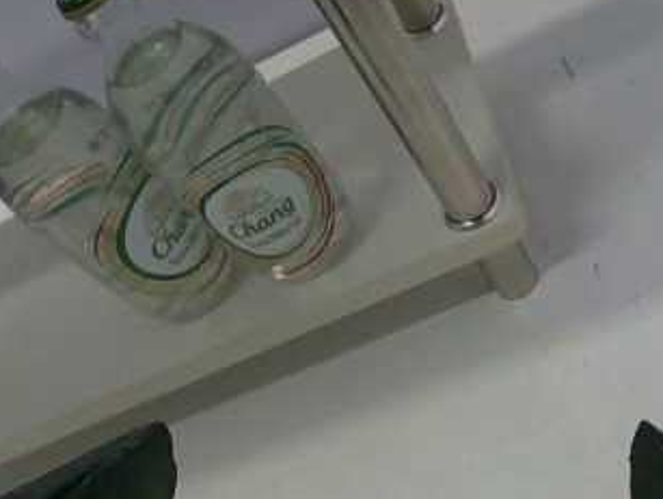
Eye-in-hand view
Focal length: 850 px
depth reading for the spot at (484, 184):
15 inches
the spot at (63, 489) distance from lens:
4 inches
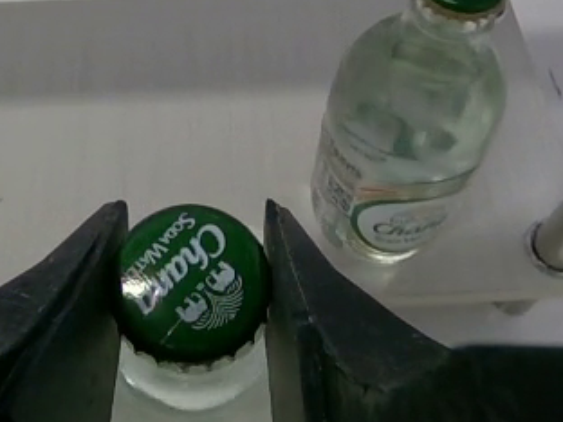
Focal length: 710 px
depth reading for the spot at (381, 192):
11 inches
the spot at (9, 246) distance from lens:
13 inches
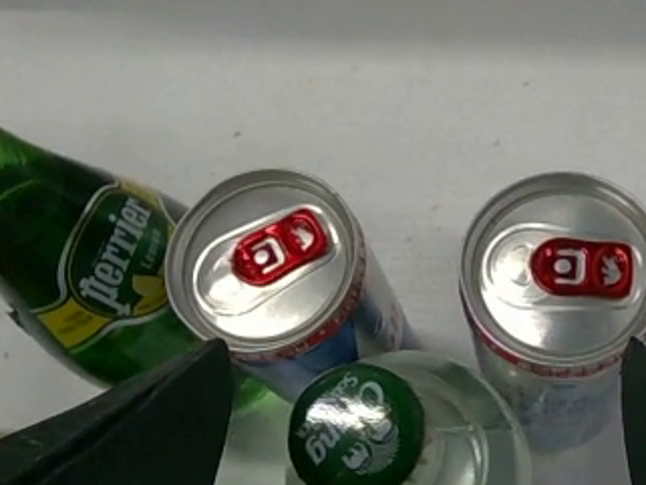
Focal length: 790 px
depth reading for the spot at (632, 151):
13 inches
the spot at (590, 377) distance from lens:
7 inches
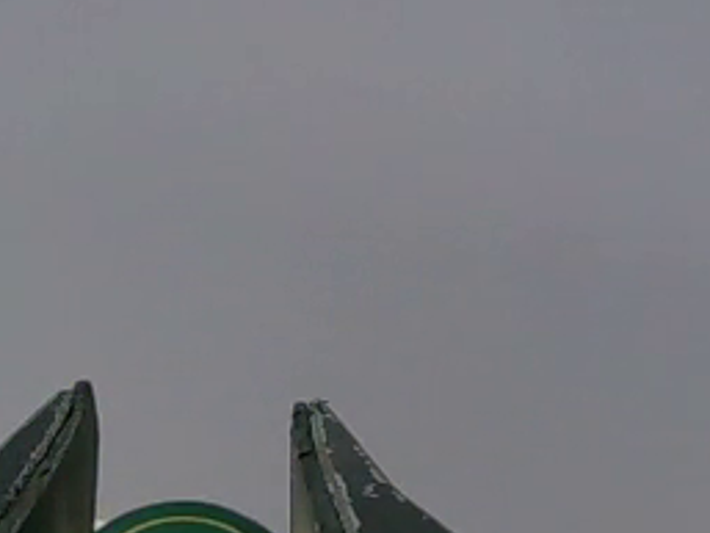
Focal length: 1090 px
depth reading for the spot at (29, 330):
20 inches
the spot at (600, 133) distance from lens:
17 inches
